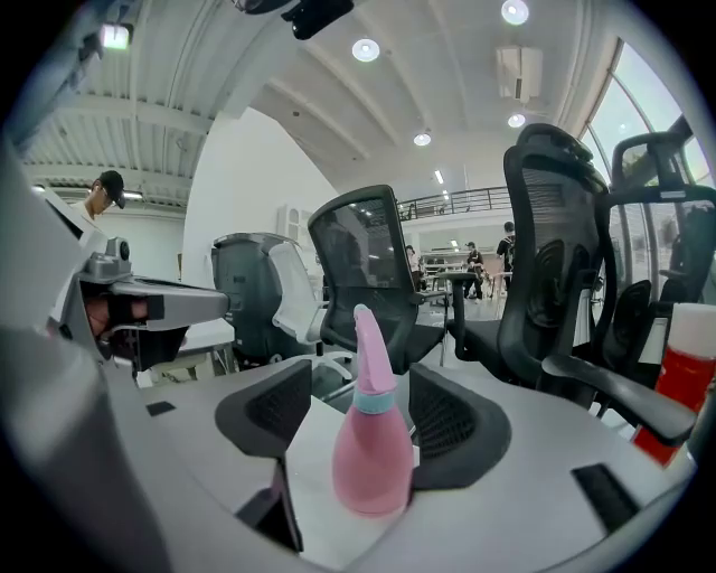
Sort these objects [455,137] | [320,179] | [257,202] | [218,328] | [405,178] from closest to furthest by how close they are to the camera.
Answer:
[218,328] → [257,202] → [320,179] → [455,137] → [405,178]

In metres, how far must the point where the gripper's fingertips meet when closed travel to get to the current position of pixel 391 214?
0.434

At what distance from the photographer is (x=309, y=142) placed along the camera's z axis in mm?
4657

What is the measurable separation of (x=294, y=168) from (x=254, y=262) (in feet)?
8.520

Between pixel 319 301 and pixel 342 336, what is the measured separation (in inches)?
10.10

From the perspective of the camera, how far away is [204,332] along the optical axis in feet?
1.751

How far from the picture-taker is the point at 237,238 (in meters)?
1.042

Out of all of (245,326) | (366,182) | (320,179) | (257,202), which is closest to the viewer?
(245,326)

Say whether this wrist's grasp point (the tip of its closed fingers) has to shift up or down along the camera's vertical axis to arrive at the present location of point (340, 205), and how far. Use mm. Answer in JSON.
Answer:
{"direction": "up", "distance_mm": 315}

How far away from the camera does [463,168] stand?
3.980 meters

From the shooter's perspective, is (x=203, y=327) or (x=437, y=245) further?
(x=437, y=245)

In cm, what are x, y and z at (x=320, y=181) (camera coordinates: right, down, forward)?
(-80.6, -217.0, 329.7)

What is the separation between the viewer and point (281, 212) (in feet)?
8.264

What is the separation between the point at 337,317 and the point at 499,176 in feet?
18.895

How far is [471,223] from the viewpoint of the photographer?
398.3 centimetres

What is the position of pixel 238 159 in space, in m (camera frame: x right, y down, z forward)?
(-1.567, -1.620, 1.660)

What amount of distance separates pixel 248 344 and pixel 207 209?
123.6 centimetres

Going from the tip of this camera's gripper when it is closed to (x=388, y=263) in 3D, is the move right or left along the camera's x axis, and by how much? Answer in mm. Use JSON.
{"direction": "right", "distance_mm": 106}

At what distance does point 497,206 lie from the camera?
3566 millimetres

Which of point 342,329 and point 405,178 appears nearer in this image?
point 342,329

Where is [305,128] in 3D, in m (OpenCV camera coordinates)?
(-1.628, -4.842, 4.093)

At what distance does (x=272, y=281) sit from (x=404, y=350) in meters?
1.041

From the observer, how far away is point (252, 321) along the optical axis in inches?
42.54

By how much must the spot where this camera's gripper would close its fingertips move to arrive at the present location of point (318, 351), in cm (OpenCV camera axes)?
(-27.8, 44.7, 104.2)

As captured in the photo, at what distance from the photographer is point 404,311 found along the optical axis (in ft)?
1.781

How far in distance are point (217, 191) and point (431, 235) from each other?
5254 millimetres

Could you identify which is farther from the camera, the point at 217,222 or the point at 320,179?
the point at 320,179
